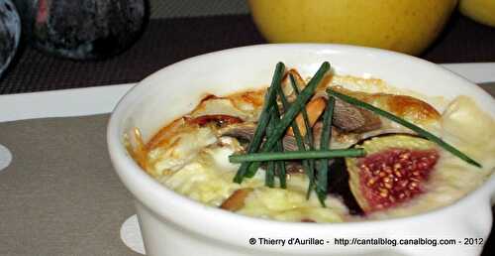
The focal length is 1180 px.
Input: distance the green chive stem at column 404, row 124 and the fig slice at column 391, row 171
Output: 1.4 centimetres
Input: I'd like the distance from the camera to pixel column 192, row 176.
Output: 32.4 centimetres
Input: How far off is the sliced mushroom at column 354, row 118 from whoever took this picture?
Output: 35.0 centimetres
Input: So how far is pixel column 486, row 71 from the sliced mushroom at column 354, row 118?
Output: 12.5 centimetres
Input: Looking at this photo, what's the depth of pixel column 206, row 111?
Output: 36.5 centimetres
